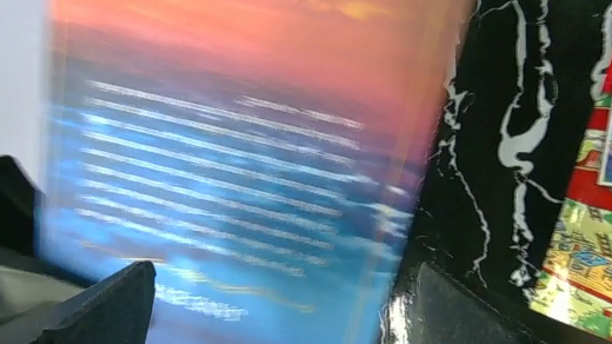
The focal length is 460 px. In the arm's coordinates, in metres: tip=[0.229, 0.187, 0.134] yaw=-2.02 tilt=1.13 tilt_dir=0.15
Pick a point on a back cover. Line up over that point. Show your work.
Back cover: pixel (247, 75)
Going straight down, the gripper lands at: (334, 267)
Gap right in the picture ≈ -0.015 m
Gap up in the picture ≈ 0.066 m
Picture right, in the arm's axes = (cos(yaw), sin(yaw)) = (cos(-2.02), sin(-2.02)) = (-0.434, -0.901)
Picture up, in the arm's axes = (-sin(yaw), cos(yaw)) = (0.901, -0.434)
Move = gap right * picture right + gap up * picture up = -0.015 * (-0.434, -0.901) + 0.066 * (0.901, -0.434) = (0.066, -0.015) m
New position = tip + move = (0.229, 0.187) + (0.066, -0.015) = (0.295, 0.172) m
Distance to move = sqrt(0.066^2 + (-0.015)^2) = 0.068 m
Lined up before moving (within 0.02 m)? 0.068 >= 0.02, so no
